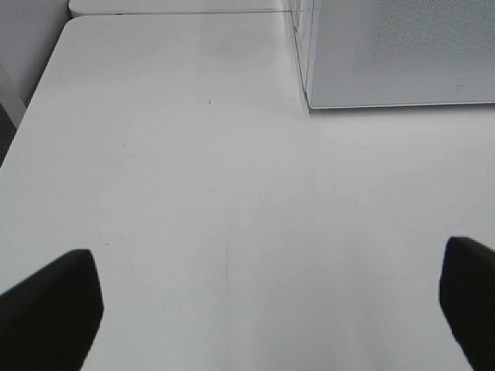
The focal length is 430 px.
| the microwave at 370,53 fingertip range | 40.8 centimetres |
